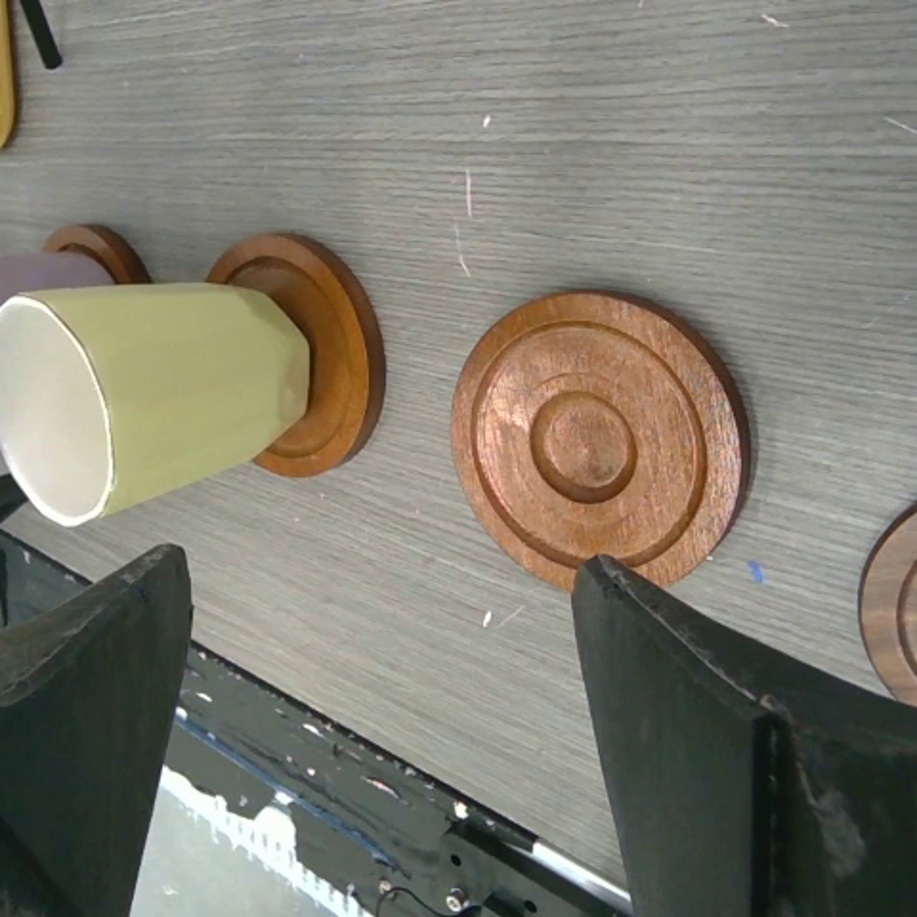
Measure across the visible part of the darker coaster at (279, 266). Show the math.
True size ≈ 10.2 cm
Opposite edges: (275, 233), (335, 464)
Size in pixels = √((335 − 275)² + (464 − 233)²) = 239 px
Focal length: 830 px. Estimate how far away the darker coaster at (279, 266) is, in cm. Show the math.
Distance = focal length × true size / size in pixels = 830 × 10.2 / 239 = 35.4 cm
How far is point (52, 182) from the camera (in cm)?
46.1
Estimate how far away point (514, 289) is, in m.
0.300
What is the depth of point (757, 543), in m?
0.270
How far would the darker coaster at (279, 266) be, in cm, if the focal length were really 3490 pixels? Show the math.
Distance = focal length × true size / size in pixels = 3490 × 10.2 / 239 = 148.9 cm
